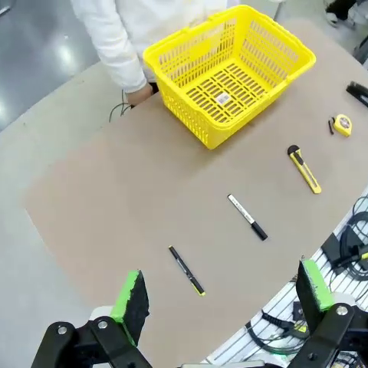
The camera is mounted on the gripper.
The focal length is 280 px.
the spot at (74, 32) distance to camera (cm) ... 200.3
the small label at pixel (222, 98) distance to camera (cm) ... 73.4
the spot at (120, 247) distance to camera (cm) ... 61.2
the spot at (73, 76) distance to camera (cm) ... 185.4
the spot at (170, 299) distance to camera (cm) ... 58.0
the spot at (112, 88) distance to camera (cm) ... 183.6
